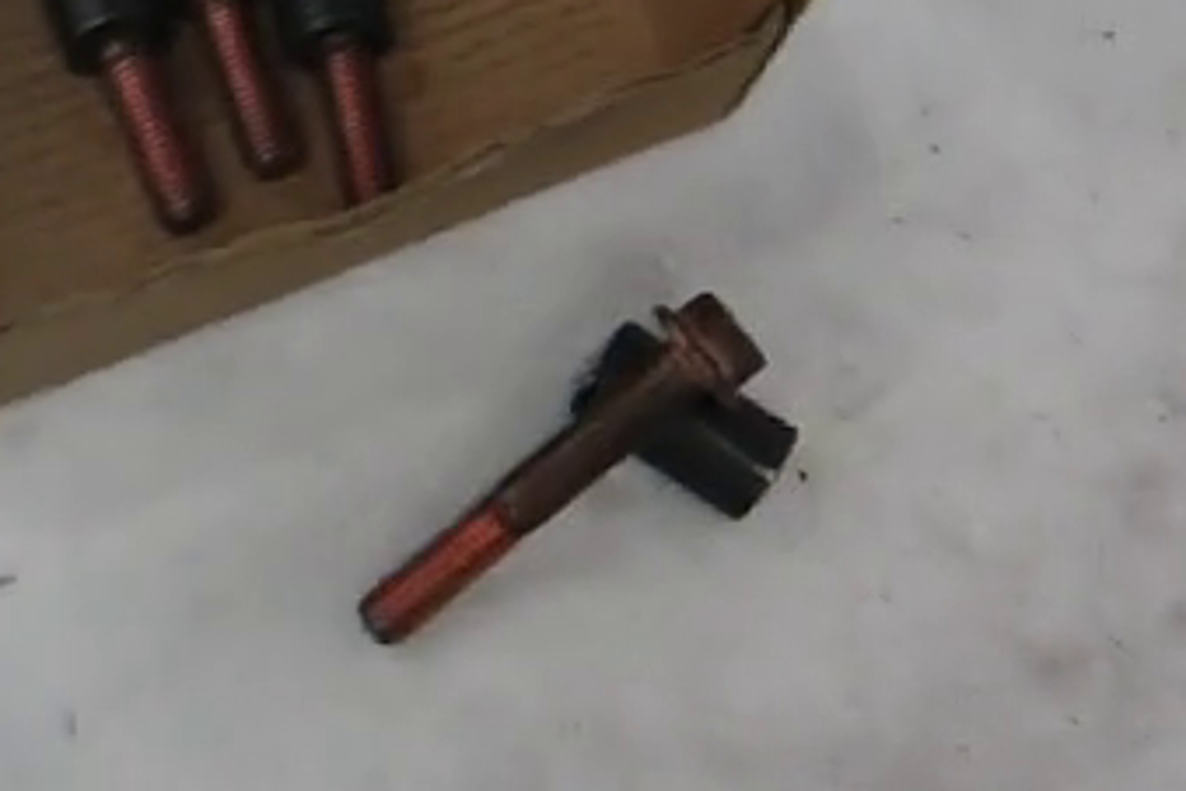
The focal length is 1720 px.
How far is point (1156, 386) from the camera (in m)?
0.295
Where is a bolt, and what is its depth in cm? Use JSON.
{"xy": [704, 358], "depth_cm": 26.1}
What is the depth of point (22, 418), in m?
0.272
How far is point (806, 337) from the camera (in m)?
0.290
